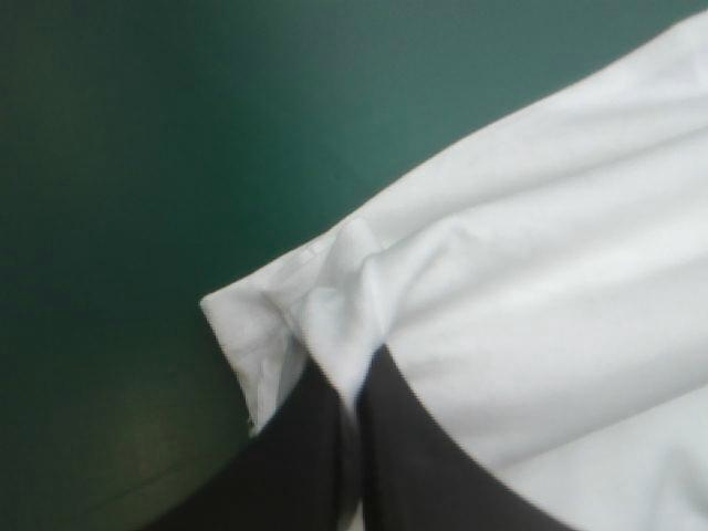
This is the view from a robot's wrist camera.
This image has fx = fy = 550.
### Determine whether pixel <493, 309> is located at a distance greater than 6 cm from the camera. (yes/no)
yes

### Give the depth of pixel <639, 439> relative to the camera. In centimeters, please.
~16 cm

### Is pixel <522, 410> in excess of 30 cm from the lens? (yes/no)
no

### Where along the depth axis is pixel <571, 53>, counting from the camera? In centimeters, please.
~18 cm

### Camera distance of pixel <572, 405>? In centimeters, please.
~16 cm

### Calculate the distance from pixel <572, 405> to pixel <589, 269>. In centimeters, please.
~4 cm

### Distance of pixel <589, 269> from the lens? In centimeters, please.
~17 cm

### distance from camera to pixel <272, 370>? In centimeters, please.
~16 cm

